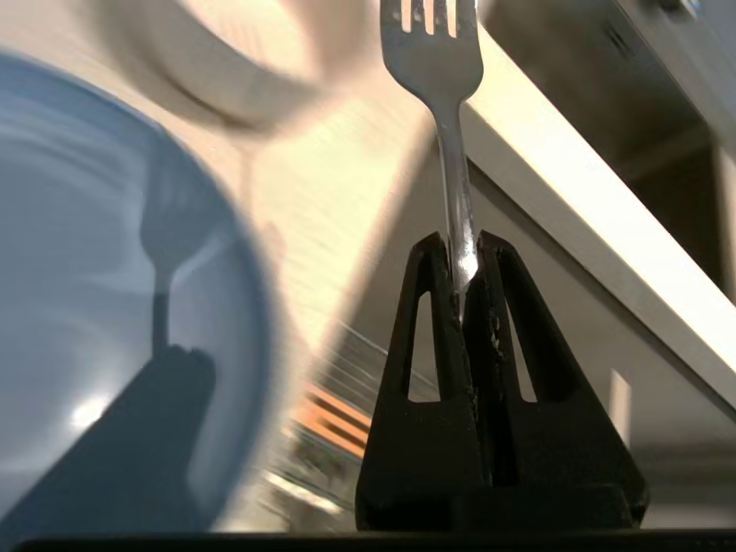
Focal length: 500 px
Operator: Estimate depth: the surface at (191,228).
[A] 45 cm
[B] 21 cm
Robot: [B] 21 cm
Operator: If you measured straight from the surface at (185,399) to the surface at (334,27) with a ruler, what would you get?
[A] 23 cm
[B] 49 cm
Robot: [A] 23 cm
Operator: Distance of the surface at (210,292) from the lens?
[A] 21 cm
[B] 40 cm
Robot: [A] 21 cm
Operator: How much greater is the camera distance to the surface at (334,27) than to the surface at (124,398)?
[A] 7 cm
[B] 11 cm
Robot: [B] 11 cm
